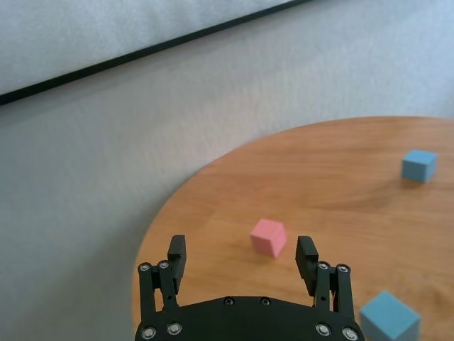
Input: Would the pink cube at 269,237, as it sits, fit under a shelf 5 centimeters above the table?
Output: Yep
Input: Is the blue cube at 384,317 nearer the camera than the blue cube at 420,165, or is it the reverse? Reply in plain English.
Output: In the comparison between the blue cube at 384,317 and the blue cube at 420,165, the closer to the camera is the blue cube at 384,317.
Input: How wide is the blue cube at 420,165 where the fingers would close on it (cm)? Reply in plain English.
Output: The physical width of the blue cube at 420,165 comes out to 4.1 centimeters.
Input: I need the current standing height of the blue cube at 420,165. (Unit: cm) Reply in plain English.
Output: As it sits, the blue cube at 420,165 is 3.0 centimeters tall.
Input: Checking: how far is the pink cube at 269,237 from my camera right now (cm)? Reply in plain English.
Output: From the lens, the pink cube at 269,237 is about 32.0 centimeters away.
